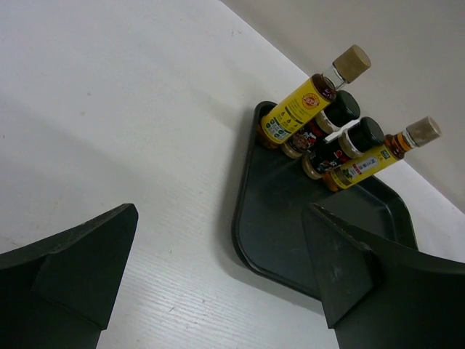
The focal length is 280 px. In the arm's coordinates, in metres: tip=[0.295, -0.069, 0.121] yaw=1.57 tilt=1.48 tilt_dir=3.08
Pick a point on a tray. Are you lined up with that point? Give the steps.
Tray: at (275, 189)
Where the gripper would land if lowered straight down: (142, 261)
Error right in the image ≈ 0.148 m
Error up in the image ≈ 0.115 m
Image right, in the arm's axes = (cos(yaw), sin(yaw)) = (cos(1.57), sin(1.57)) = (0.001, 1.000)
Image up, in the arm's axes = (-sin(yaw), cos(yaw)) = (-1.000, 0.001)
Move = error right · image right + error up · image up = 0.148 · (0.001, 1.000) + 0.115 · (-1.000, 0.001) = (-0.115, 0.148) m
Target = tip + move = (0.295, -0.069) + (-0.115, 0.148) = (0.180, 0.079) m
Distance to move = √((-0.115)² + 0.148²) = 0.187 m
Lined up (within 0.02 m)? 0.187 ≥ 0.02, so no
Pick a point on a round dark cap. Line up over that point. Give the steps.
Round dark cap: at (343, 110)
Where the gripper would land if lowered straight down: (142, 261)
Error right in the image ≈ 0.167 m
Error up in the image ≈ 0.176 m
Image right, in the arm's axes = (cos(yaw), sin(yaw)) = (cos(1.57), sin(1.57)) = (0.001, 1.000)
Image up, in the arm's axes = (-sin(yaw), cos(yaw)) = (-1.000, 0.001)
Move = error right · image right + error up · image up = 0.167 · (0.001, 1.000) + 0.176 · (-1.000, 0.001) = (-0.176, 0.167) m
Target = tip + move = (0.295, -0.069) + (-0.176, 0.167) = (0.119, 0.098) m
Distance to move = √((-0.176)² + 0.167²) = 0.243 m
Lined up already (within 0.02 m)? 0.243 ≥ 0.02, so no
